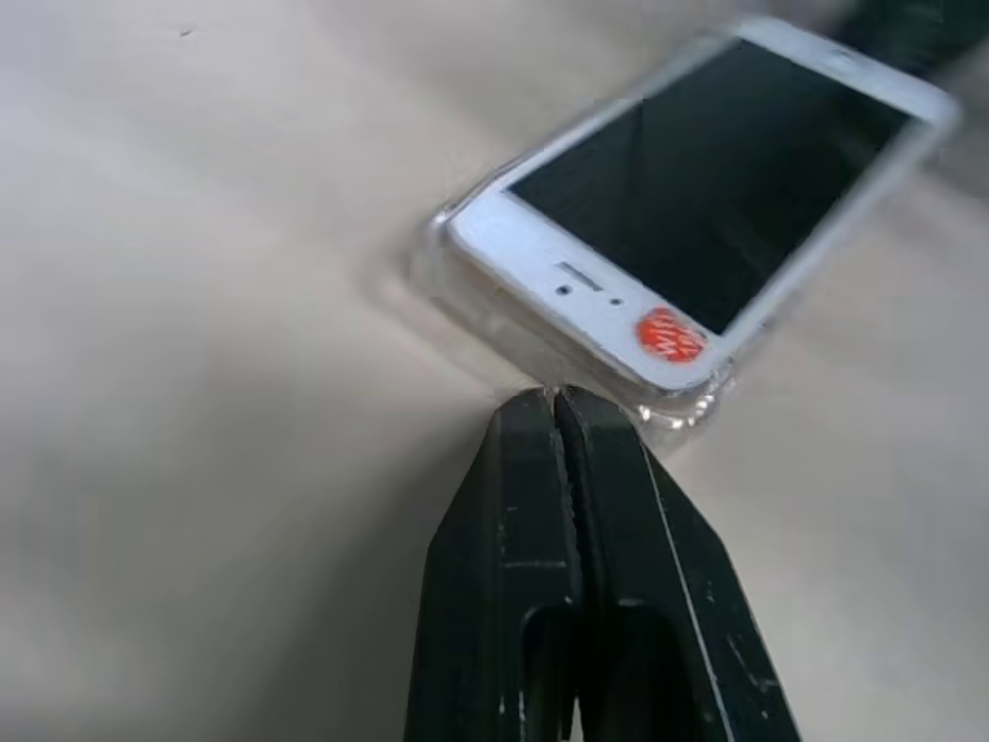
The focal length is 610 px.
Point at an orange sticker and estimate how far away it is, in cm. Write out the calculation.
Location: (669, 333)
Edge pixels: (641, 317), (693, 360)
Apparent span = √((693 − 641)² + (360 − 317)²) = 67 px
Actual span ≈ 1.2 cm
Depth = focal length × actual span / apparent span = 610 × 1.2 / 67 = 10.9 cm
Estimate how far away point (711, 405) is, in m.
0.11
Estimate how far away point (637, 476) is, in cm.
6.9
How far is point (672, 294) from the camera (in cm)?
11.4
